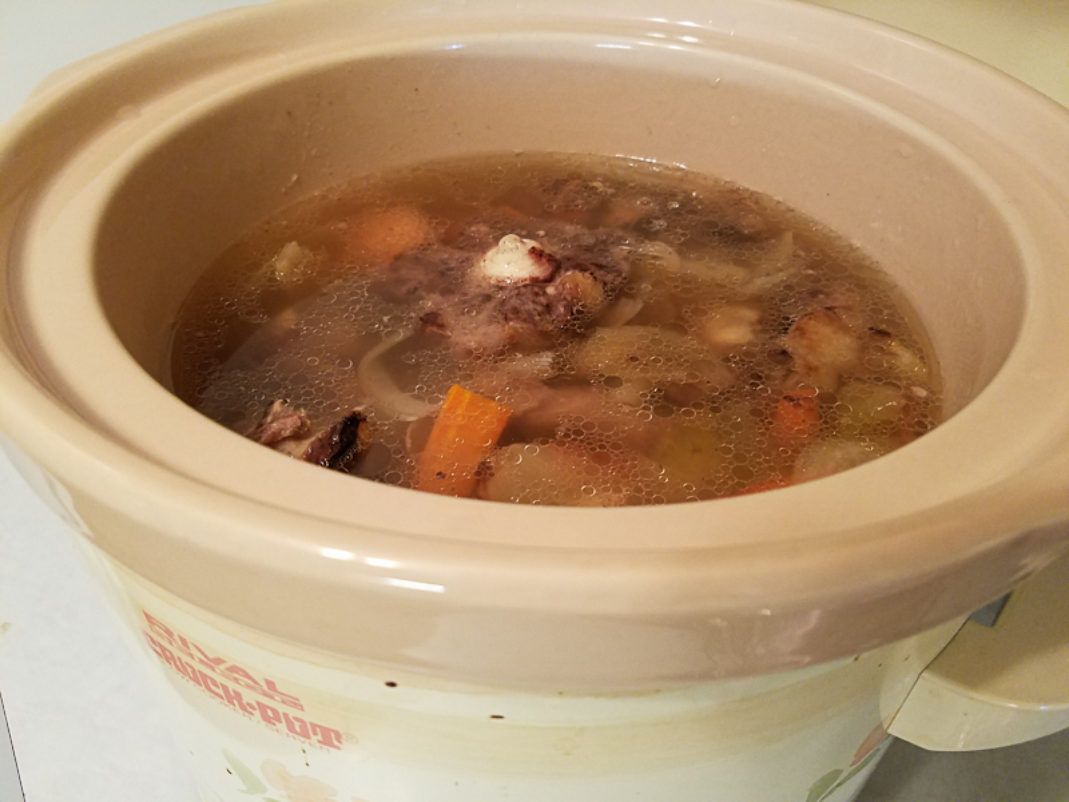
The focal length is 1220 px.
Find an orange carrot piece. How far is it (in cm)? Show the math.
Pixel: (460, 443)
Opposite edges: (433, 492), (484, 397)
Apparent size = √((484 − 433)² + (492 − 397)²) = 108 px
Physical size ≈ 2.5 cm
Depth = focal length × physical size ÷ apparent size = 1220 × 2.5 ÷ 108 = 28.2 cm
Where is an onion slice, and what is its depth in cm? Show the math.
Pixel: (388, 385)
Opposite edges: (369, 350), (409, 420)
Apparent size = √((409 − 369)² + (420 − 350)²) = 81 px
Physical size ≈ 2.0 cm
Depth = focal length × physical size ÷ apparent size = 1220 × 2.0 ÷ 81 = 30.1 cm
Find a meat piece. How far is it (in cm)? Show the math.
Pixel: (524, 293)
Opposite edges: (425, 325), (626, 263)
Apparent size = √((626 − 425)² + (325 − 263)²) = 210 px
Physical size ≈ 5.7 cm
Depth = focal length × physical size ÷ apparent size = 1220 × 5.7 ÷ 210 = 33.1 cm
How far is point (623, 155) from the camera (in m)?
0.396
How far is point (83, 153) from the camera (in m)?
0.296
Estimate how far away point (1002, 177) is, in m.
0.296
